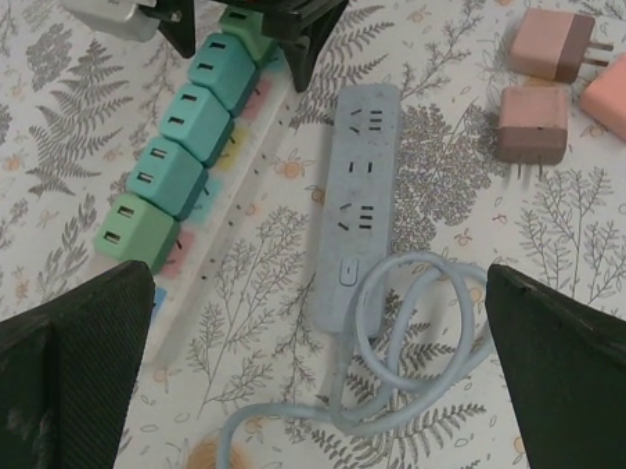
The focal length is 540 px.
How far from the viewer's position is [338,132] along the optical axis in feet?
1.223

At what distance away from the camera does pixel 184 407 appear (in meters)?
0.372

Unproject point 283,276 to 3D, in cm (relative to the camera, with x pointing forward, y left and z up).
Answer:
(38.2, 2.1, -2.9)

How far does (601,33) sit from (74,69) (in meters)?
0.445

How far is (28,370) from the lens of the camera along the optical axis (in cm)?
8.8

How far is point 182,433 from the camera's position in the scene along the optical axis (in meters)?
0.367

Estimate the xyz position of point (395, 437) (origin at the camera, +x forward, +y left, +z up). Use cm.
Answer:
(33.2, -5.0, -12.2)

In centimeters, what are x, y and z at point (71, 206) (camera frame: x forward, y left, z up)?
(44.8, 20.1, 2.3)

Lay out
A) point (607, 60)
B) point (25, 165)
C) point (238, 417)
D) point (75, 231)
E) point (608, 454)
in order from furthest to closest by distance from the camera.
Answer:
point (25, 165)
point (75, 231)
point (607, 60)
point (238, 417)
point (608, 454)

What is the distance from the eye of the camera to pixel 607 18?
376 millimetres

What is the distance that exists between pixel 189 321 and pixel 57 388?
298 millimetres

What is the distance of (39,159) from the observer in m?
0.473

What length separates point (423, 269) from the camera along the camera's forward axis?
14.10 inches

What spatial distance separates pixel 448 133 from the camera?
38.1 centimetres

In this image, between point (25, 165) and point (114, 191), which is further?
point (25, 165)

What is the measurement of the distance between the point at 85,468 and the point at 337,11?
0.324 meters

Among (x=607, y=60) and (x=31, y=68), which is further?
(x=31, y=68)

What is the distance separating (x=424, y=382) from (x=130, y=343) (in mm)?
207

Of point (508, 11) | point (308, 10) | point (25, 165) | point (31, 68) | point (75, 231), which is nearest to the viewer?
point (308, 10)

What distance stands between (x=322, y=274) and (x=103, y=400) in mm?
233

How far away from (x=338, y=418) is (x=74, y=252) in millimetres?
258

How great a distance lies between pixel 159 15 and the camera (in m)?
0.256

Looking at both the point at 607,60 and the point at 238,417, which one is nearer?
the point at 238,417
